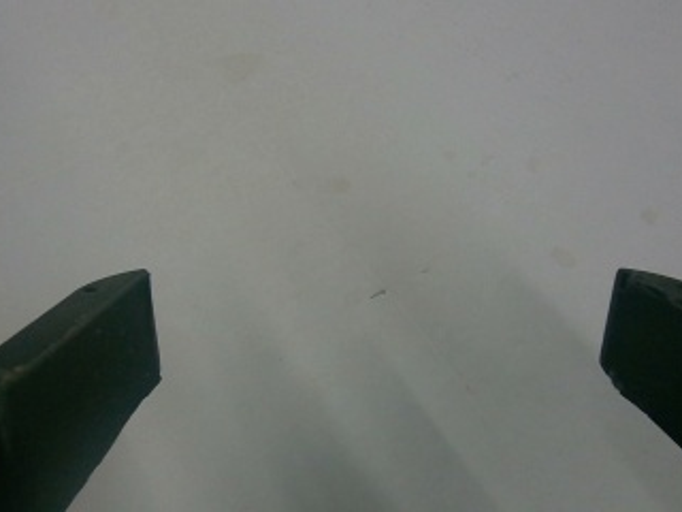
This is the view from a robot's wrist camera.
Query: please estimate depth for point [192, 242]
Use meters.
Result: About 0.178 m from the camera.
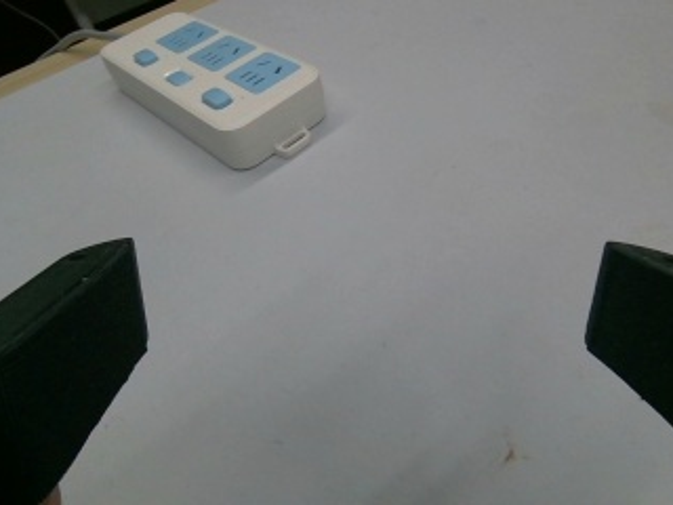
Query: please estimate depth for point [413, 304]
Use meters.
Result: About 0.186 m from the camera.
